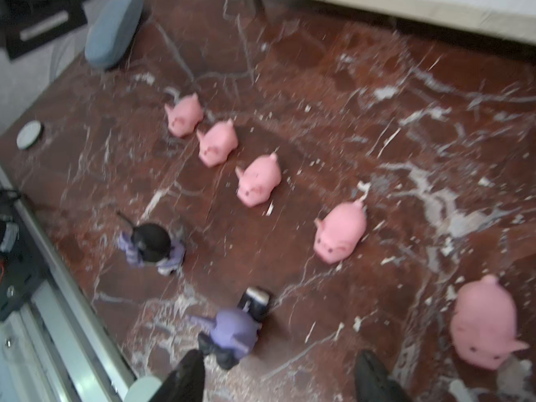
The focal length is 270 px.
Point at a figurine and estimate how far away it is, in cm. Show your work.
Position in the image: (185, 116)
Edge pixels: (168, 123), (202, 109)
Size in pixels = √((202 − 168)² + (123 − 109)²) = 37 px
True size ≈ 4.2 cm
Depth = focal length × true size / size in pixels = 270 × 4.2 / 37 = 30.6 cm
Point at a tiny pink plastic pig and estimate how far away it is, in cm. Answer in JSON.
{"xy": [484, 328], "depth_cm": 15.9}
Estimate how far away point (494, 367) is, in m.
0.160
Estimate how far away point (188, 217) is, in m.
0.288
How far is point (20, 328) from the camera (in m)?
0.296
